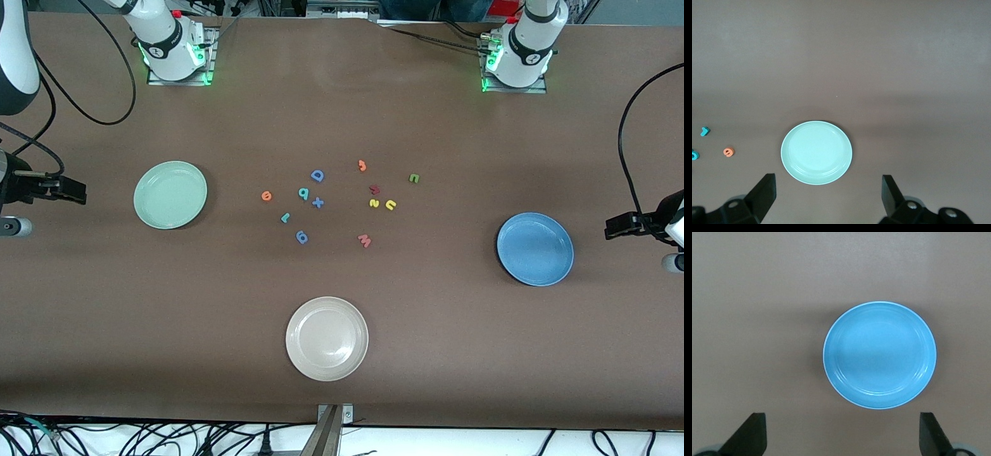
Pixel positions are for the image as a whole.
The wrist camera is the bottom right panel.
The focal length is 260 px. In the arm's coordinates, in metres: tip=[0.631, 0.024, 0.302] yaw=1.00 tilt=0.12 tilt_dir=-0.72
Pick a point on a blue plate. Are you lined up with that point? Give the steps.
Blue plate: pixel (879, 355)
Where the gripper would land: (857, 320)
Offset right in the image ≈ 0.039 m
Offset up in the image ≈ -0.065 m
Image right, in the arm's axes = (cos(yaw), sin(yaw)) = (cos(1.00), sin(1.00)) = (0.540, 0.841)
Image up, in the arm's axes = (-sin(yaw), cos(yaw)) = (-0.841, 0.540)
Move = offset right * image right + offset up * image up = 0.039 * (0.540, 0.841) + (-0.065) * (-0.841, 0.540) = (0.076, -0.002) m
Goal = tip + move = (0.631, 0.024) + (0.076, -0.002) = (0.707, 0.022) m
Length of the move = sqrt(0.076^2 + (-0.002)^2) = 0.076 m
Lined up (within 0.02 m)? 0.076 >= 0.02, so no
